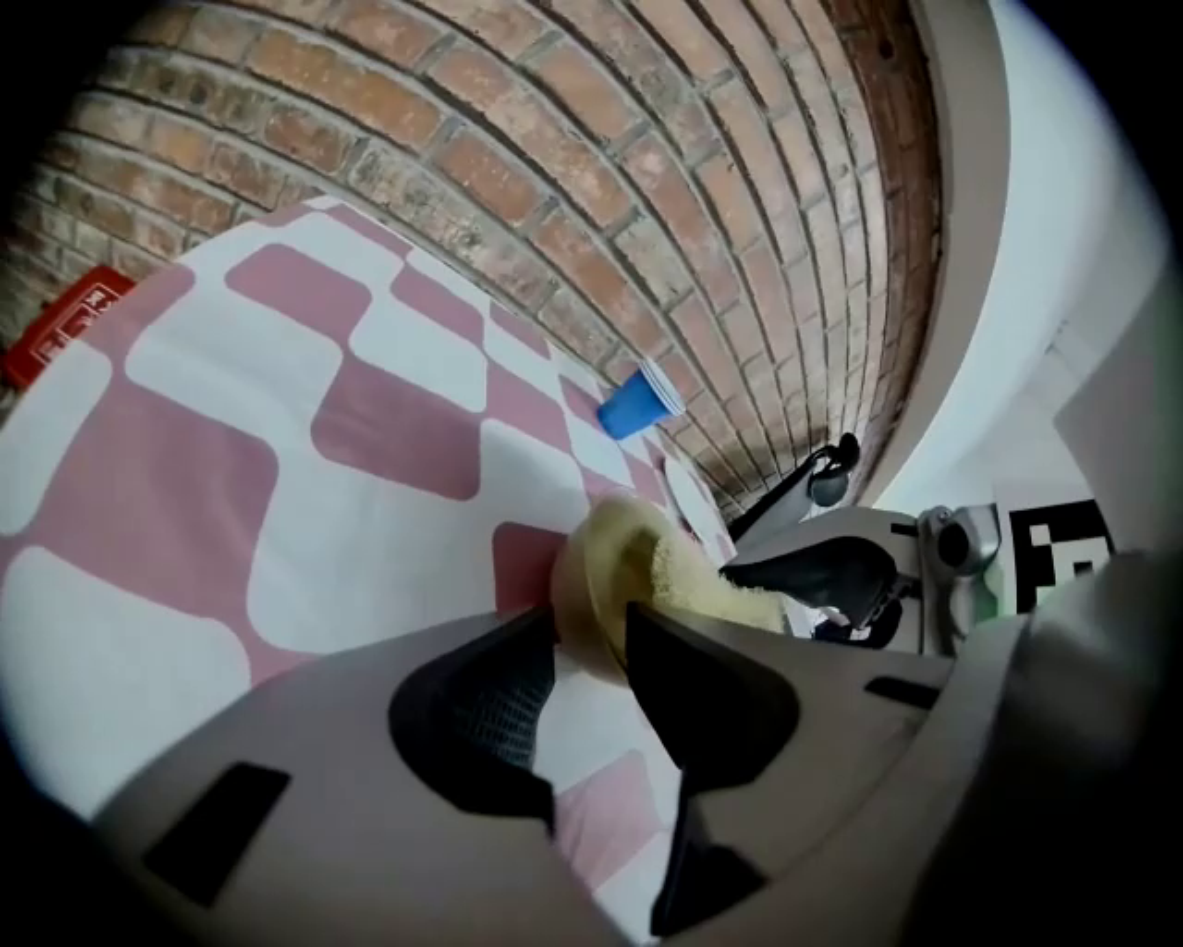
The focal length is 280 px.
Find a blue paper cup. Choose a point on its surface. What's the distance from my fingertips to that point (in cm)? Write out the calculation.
Where the fingertips would meet: pixel (609, 600), depth ≈ 11.0 cm
Blue paper cup: pixel (647, 400), depth ≈ 29.0 cm
Ahead = object depth - fingertip depth = 29.0 - 11.0 = 18.0 cm
Right of the fingertips ≈ 5.3 cm
Down from the fingertips ≈ -12.9 cm
Straight-line distance = √(ahead² + right² + down²) = √(18.0² + 5.3² + (-12.9)²) = 22.8 cm
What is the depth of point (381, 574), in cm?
8.8
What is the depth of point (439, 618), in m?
0.10
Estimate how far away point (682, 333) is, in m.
0.37
